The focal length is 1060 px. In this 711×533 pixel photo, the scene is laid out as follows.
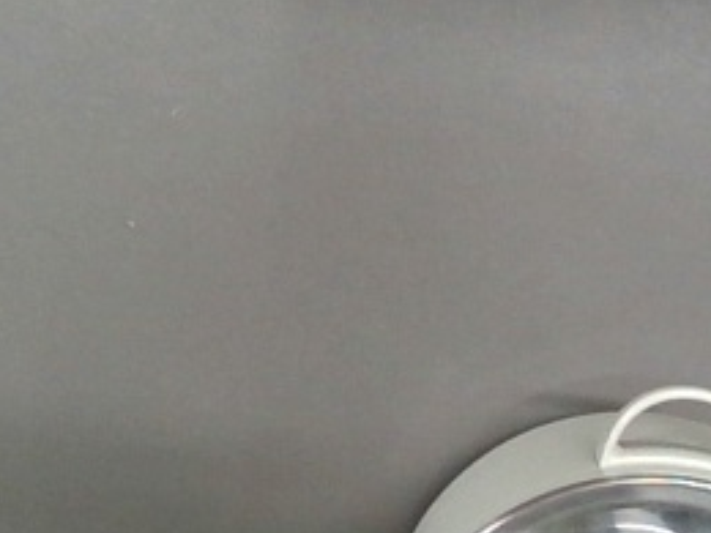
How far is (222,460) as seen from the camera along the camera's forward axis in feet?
1.94

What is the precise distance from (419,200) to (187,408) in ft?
0.56

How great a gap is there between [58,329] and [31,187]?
0.257 ft

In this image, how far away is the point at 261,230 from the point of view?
57.8cm

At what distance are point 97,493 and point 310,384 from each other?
0.450 ft

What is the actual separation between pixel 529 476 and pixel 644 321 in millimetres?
129

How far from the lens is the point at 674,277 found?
1.816 ft

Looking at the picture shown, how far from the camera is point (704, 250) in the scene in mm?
551

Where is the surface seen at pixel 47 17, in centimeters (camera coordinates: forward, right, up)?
(58.2, -16.2, 13.1)

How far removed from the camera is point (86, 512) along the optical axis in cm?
60.1

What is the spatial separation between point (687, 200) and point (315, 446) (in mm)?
241

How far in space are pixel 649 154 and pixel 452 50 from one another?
11.7 cm

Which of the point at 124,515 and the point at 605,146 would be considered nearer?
the point at 605,146

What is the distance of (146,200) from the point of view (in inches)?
22.97

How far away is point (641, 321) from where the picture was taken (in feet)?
1.83

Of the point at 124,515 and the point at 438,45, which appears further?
the point at 124,515

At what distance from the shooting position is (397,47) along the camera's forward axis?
22.14 inches

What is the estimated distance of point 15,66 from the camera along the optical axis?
58.6 cm

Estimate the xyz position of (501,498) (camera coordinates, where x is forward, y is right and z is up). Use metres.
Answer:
(0.467, 0.066, -0.105)

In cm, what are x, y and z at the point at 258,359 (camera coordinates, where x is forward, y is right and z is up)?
(58.3, -5.2, -5.2)
